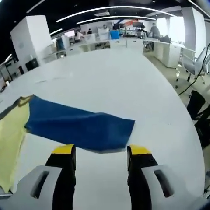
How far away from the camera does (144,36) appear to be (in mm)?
1709

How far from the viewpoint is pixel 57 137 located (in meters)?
0.19

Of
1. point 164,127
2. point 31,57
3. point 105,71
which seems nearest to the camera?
point 164,127

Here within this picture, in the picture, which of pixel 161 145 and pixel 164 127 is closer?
pixel 161 145

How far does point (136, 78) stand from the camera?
31.7 cm

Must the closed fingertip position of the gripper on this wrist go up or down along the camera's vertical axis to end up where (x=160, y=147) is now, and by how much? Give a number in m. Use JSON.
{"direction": "down", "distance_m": 0.022}

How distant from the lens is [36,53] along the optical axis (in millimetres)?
1924

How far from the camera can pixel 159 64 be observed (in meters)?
2.16

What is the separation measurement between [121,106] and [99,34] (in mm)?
2308

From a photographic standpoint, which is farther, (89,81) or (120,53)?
(120,53)

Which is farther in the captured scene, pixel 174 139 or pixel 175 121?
pixel 175 121

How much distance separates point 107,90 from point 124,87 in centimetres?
5.4

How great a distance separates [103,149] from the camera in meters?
0.16

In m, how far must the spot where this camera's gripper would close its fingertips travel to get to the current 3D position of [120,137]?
0.05

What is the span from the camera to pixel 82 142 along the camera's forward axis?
0.17 m

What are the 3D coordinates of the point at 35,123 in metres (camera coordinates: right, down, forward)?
(-0.211, 0.055, 0.219)

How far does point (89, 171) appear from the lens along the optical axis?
5.05 inches

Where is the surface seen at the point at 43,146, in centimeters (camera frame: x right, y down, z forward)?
(-14.5, 9.9, 17.0)

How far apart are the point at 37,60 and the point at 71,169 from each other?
3.21 metres

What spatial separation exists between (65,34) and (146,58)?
5.22 metres

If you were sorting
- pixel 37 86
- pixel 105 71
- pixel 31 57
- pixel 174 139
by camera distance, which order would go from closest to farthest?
1. pixel 174 139
2. pixel 105 71
3. pixel 37 86
4. pixel 31 57

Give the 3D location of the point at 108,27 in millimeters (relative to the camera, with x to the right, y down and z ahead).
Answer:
(260, -4640, 4098)

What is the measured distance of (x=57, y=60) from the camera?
897mm

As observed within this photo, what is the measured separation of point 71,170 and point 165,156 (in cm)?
15.3

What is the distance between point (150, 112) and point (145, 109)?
0.01 meters

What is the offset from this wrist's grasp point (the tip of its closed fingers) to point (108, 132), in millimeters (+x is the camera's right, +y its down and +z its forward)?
(2, -1, 52)

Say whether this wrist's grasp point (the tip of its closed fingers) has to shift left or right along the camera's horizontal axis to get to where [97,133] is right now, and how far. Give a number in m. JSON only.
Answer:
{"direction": "left", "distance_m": 0.021}
